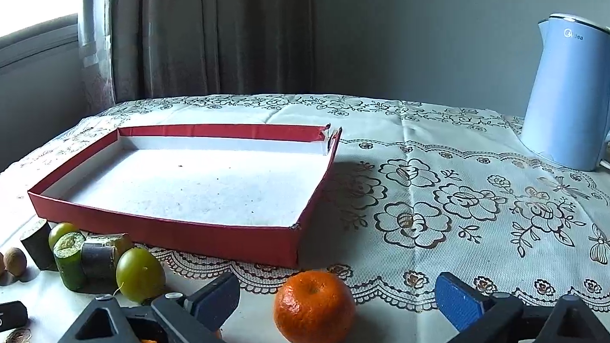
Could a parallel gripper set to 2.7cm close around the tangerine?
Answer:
no
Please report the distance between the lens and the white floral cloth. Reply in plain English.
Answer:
The distance from the camera to the white floral cloth comes out to 28.8cm.
